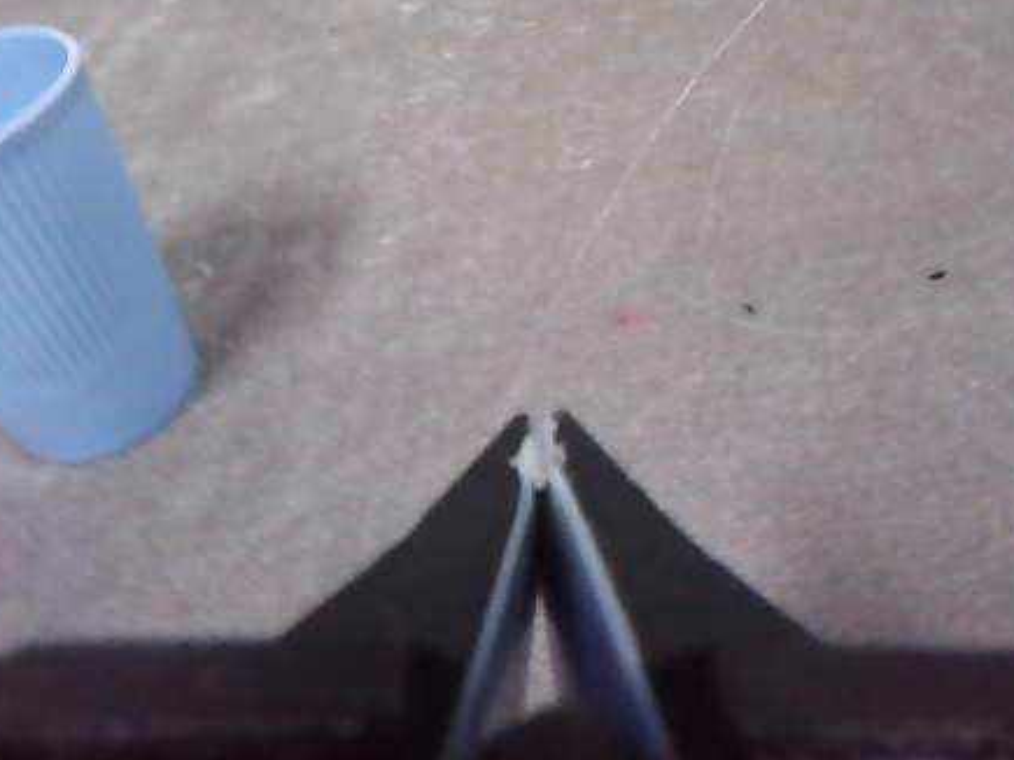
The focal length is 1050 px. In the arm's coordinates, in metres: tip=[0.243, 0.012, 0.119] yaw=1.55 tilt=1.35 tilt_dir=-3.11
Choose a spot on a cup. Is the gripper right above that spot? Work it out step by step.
Cup: pixel (1, 243)
Going straight down, the gripper lands: below the image
Gap right in the image ≈ -0.139 m
Gap up in the image ≈ 0.116 m
Image right, in the arm's axes = (cos(yaw), sin(yaw)) = (cos(1.55), sin(1.55)) = (0.021, 1.000)
Image up, in the arm's axes = (-sin(yaw), cos(yaw)) = (-1.000, 0.021)
Move = gap right × image right + gap up × image up = -0.139 × (0.021, 1.000) + 0.116 × (-1.000, 0.021) = (-0.119, -0.137) m
New position = tip + move = (0.243, 0.012) + (-0.119, -0.137) = (0.124, -0.125) m
Distance to move = √((-0.119)² + (-0.137)²) = 0.181 m
Lined up (within 0.02 m)? 0.181 ≥ 0.02, so no
